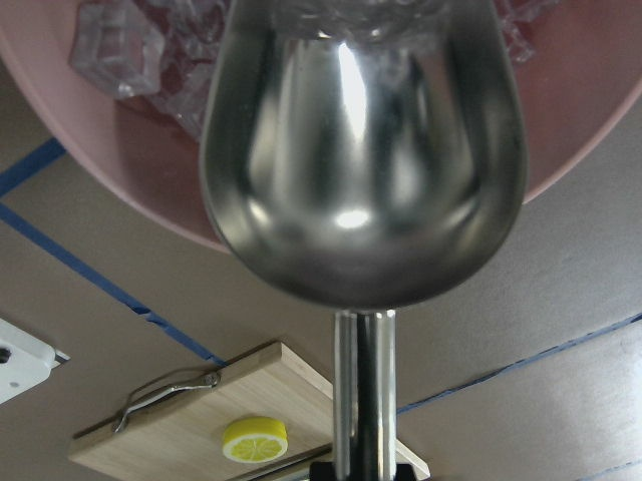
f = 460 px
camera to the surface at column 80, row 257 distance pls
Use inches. 11.6 inches, roughly.
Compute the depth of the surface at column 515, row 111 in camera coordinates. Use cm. I'd estimate 13.0 centimeters.
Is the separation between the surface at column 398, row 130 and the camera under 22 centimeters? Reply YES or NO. YES
